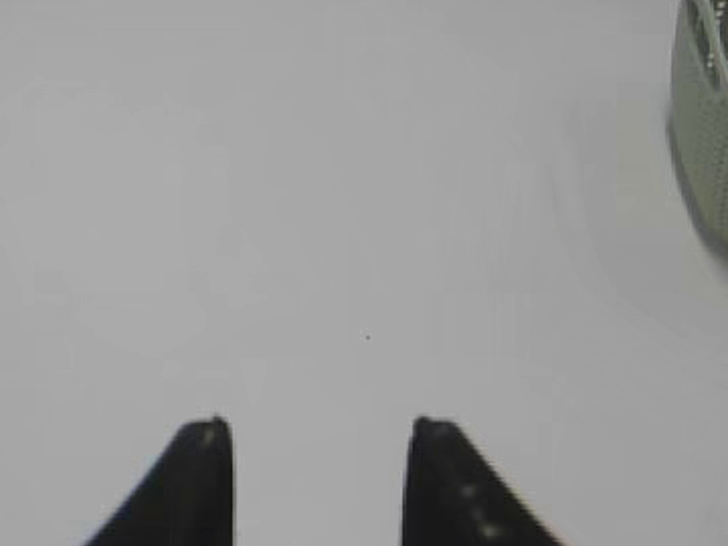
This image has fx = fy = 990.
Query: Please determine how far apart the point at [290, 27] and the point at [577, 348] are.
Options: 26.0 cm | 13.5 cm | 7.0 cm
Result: 26.0 cm
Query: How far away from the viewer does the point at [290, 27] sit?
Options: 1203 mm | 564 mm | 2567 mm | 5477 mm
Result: 564 mm
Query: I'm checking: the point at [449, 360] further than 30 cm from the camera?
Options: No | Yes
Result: Yes
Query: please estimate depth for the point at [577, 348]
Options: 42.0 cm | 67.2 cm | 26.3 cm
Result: 42.0 cm
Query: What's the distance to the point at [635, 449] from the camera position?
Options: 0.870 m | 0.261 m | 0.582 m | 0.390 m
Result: 0.390 m
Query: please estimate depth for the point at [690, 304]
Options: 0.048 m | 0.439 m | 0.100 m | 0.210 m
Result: 0.439 m
